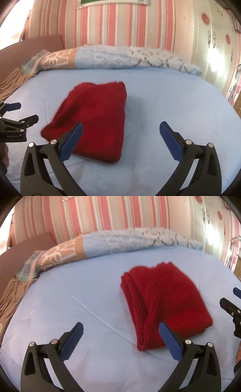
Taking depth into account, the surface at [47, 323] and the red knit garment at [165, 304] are 362 mm apart.
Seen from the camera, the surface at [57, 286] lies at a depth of 417 mm.
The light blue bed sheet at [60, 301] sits 315 mm from the camera.
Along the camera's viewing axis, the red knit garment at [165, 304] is 184 mm out.
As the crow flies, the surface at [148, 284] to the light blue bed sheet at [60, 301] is 331 mm.
